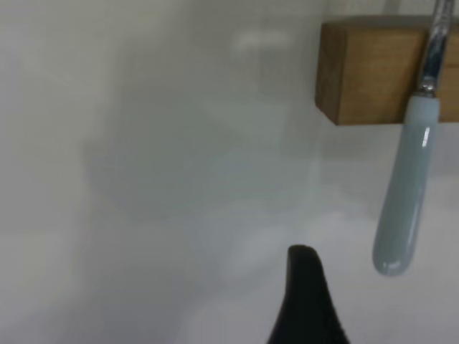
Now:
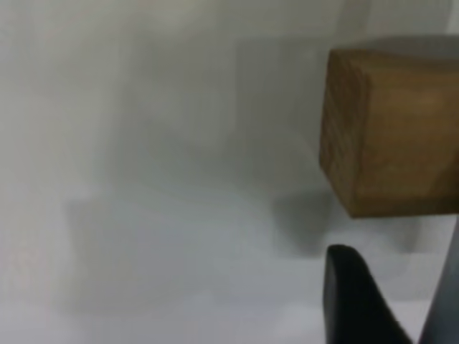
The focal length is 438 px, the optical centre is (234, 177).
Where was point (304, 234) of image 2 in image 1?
[302, 174]
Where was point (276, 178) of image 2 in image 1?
[282, 129]
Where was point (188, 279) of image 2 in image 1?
[215, 208]
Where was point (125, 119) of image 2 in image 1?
[175, 81]
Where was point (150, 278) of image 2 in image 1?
[186, 207]
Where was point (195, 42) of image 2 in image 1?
[227, 25]
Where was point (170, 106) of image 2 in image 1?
[207, 72]
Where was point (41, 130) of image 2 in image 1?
[115, 88]
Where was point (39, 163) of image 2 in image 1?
[111, 113]
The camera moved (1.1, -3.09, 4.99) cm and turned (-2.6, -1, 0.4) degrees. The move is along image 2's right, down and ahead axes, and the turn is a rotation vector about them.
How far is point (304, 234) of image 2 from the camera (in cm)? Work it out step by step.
Same point in image 1: (302, 174)
Lens distortion: small
With the camera's turn undone = (302, 174) rotated by (2.6, 1, -0.4) degrees = (310, 154)
Disparity in y = 154 - 234 = -80 px
Pixels from centre = 154 - 177 = -23 px
Depth = (focal length × move down - pixels from centre × move ahead) / disparity = (438 × (-3.09) - (-23) × 4.99) / (-80) = (-1353.42 - (-114.77)) / (-80) = -1238.65 / (-80) = 15.5 cm
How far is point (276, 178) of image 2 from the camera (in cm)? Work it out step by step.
Same point in image 1: (282, 129)
Lens distortion: small
With the camera's turn undone = (282, 129) rotated by (2.6, 1, -0.4) degrees = (290, 108)
Disparity in y = 108 - 178 = -70 px
Pixels from centre = 108 - 177 = -69 px
Depth = (focal length × move down - pixels from centre × move ahead) / disparity = (438 × (-3.09) - (-69) × 4.99) / (-70) = (-1353.42 - (-344.31)) / (-70) = -1009.11 / (-70) = 14.4 cm
